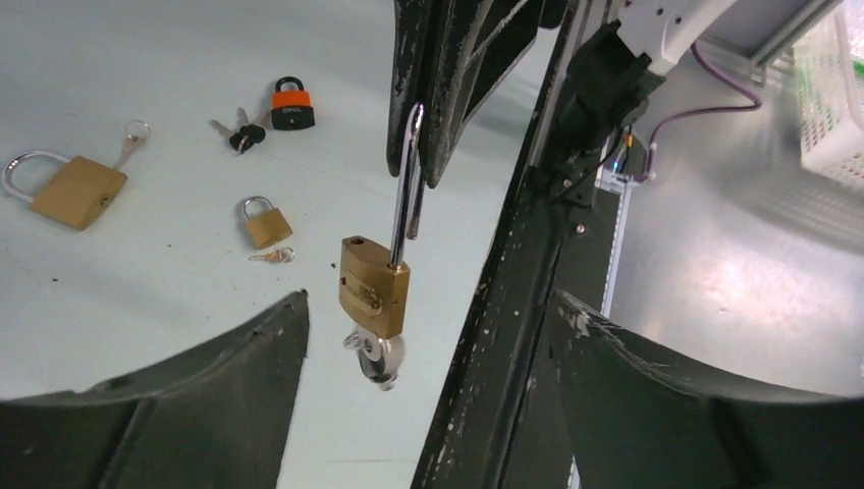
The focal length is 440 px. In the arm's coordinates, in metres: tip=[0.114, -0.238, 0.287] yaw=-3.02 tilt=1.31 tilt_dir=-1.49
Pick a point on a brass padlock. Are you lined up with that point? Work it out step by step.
Brass padlock: pixel (268, 228)
Going straight down, the gripper lands at: (388, 393)
Error right in the image ≈ -0.125 m
Error up in the image ≈ 0.151 m
Image right, in the arm's axes = (cos(yaw), sin(yaw)) = (cos(-3.02), sin(-3.02)) = (-0.993, -0.121)
Image up, in the arm's axes = (-sin(yaw), cos(yaw)) = (0.121, -0.993)
Move = error right × image right + error up × image up = -0.125 × (-0.993, -0.121) + 0.151 × (0.121, -0.993) = (0.142, -0.135) m
New position = tip + move = (0.114, -0.238) + (0.142, -0.135) = (0.256, -0.373) m
Distance to move = √(0.142² + (-0.135)²) = 0.196 m
Lined up (within 0.02 m)? 0.196 ≥ 0.02, so no
